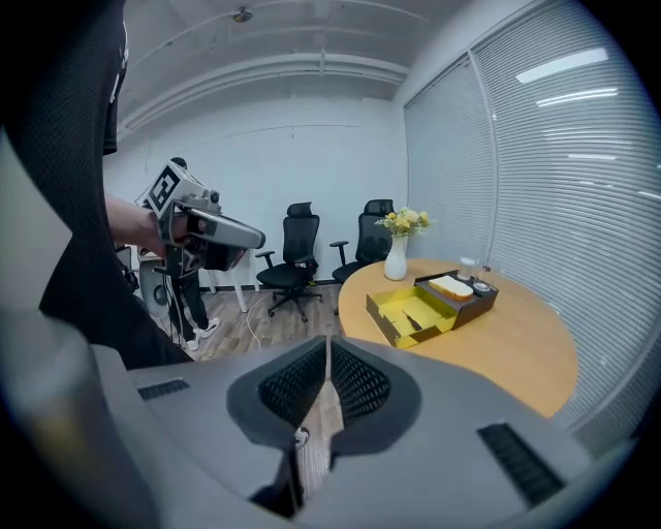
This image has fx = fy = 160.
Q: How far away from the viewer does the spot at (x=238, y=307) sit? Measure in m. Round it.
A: roughly 1.71 m
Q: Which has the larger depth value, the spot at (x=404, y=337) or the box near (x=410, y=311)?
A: the box near (x=410, y=311)
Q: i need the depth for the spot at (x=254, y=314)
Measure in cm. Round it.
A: roughly 159 cm
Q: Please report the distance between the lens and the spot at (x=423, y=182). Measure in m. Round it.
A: roughly 1.37 m
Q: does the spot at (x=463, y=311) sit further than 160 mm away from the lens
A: yes
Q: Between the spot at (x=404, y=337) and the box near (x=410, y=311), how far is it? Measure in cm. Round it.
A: roughly 17 cm
